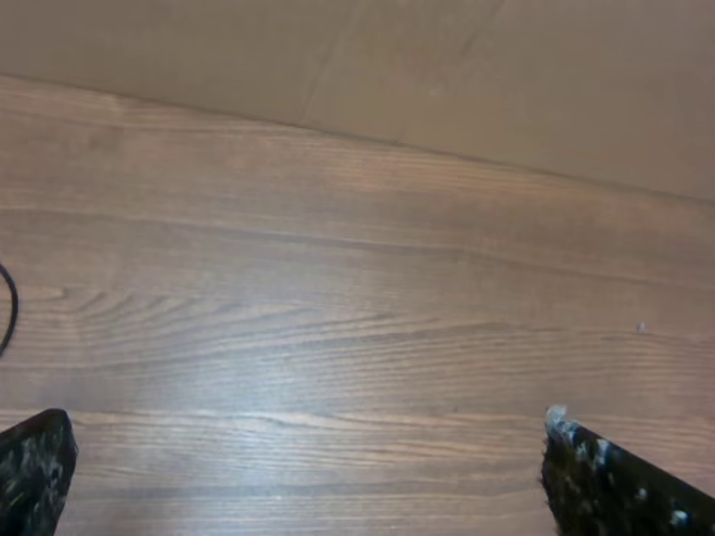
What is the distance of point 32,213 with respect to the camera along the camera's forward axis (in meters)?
0.487

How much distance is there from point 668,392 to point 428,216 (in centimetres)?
43.6

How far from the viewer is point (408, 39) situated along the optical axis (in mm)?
540

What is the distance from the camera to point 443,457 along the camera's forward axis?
1.871 ft

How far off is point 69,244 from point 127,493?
26.1 cm

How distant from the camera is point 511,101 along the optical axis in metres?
0.647

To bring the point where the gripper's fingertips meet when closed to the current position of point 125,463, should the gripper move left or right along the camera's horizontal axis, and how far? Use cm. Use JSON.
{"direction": "left", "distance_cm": 21.3}

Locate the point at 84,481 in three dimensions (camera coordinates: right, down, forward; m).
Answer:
(-0.254, 0.199, 0.425)

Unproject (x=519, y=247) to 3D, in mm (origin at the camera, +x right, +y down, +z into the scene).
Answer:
(233, -29, 729)

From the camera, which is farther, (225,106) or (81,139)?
(225,106)

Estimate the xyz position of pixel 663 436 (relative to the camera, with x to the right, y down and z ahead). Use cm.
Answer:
(42.3, 23.5, 70.5)

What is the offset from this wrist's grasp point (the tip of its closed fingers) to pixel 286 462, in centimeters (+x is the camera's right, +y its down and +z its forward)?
(-6.6, 17.0, 40.7)

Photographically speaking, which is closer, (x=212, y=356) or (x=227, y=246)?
(x=212, y=356)

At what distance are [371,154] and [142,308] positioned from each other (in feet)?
1.226

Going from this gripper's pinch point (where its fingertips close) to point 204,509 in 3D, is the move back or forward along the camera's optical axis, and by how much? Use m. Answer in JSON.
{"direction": "forward", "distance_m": 0.362}

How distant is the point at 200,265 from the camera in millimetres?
538

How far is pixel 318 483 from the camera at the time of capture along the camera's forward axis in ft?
1.662

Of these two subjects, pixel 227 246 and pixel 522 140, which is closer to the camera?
pixel 227 246

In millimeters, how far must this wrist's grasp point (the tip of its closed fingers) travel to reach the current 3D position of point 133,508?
439

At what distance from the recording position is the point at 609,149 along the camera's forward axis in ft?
2.509

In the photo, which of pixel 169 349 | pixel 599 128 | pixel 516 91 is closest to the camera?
pixel 169 349

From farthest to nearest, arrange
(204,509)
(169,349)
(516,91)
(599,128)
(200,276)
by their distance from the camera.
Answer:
(599,128) → (516,91) → (200,276) → (169,349) → (204,509)

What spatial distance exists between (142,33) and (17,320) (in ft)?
1.069

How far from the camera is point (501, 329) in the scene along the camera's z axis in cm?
66.4

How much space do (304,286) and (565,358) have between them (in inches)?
14.92

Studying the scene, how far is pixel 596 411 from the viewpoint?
67.6cm

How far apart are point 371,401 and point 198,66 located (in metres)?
0.436
